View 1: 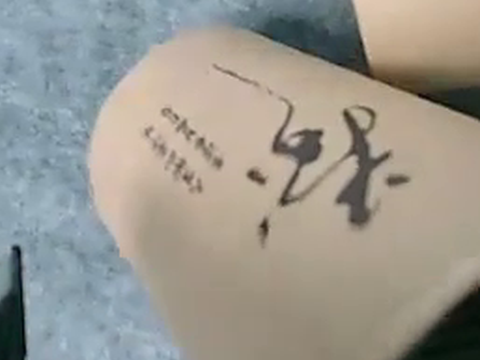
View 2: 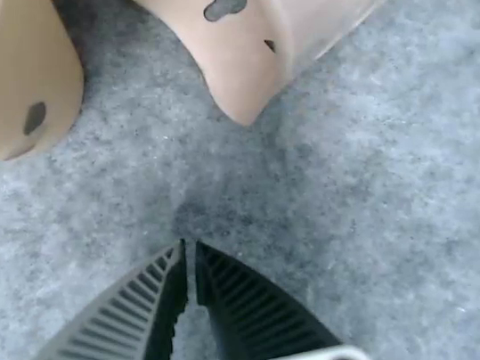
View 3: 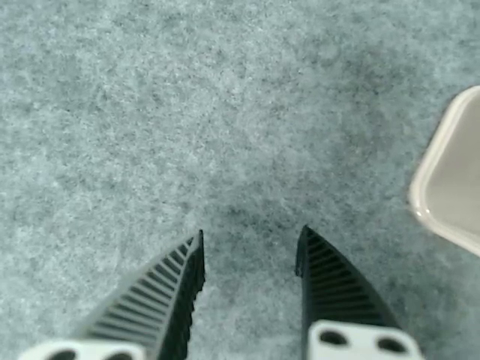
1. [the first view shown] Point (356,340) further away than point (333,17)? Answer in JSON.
{"answer": false}
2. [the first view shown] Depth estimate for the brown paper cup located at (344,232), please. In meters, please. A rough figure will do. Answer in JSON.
{"answer_m": 0.11}
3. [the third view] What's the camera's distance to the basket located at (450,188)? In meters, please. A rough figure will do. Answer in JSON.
{"answer_m": 0.13}
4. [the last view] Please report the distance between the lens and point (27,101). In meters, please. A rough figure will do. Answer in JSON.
{"answer_m": 0.12}
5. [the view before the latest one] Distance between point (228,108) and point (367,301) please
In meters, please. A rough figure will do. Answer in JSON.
{"answer_m": 0.08}
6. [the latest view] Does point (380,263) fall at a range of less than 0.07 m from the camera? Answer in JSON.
{"answer": false}
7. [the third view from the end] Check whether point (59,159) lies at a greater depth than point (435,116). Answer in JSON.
{"answer": true}
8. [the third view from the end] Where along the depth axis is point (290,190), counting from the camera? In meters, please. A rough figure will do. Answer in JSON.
{"answer_m": 0.13}
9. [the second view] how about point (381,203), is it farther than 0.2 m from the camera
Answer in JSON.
{"answer": false}
